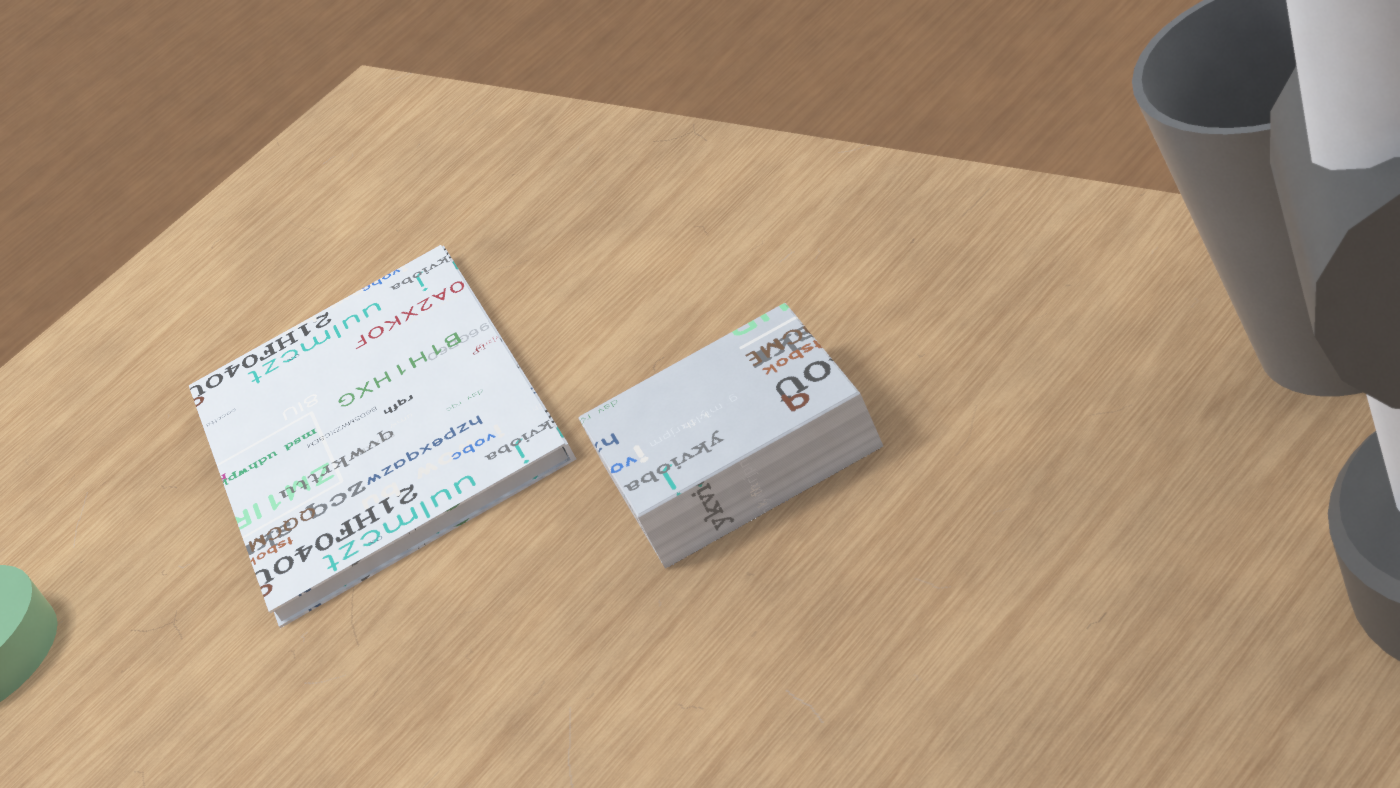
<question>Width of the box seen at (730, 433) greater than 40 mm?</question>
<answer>yes</answer>
